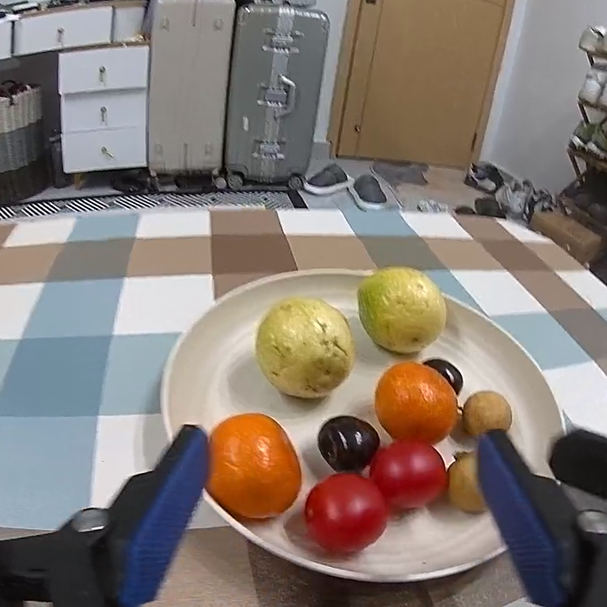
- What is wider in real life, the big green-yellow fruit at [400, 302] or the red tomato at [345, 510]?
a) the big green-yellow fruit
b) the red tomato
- a
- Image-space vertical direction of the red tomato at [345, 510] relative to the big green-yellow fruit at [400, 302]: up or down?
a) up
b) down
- b
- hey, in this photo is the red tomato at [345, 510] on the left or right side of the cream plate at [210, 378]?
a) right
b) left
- a
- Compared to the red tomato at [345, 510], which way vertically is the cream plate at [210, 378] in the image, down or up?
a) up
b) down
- a
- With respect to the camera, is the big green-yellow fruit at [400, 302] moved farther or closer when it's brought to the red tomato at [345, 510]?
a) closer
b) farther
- a
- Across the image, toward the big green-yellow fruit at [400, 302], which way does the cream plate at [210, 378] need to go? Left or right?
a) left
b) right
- b
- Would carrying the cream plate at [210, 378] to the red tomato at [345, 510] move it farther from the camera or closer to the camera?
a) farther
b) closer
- b
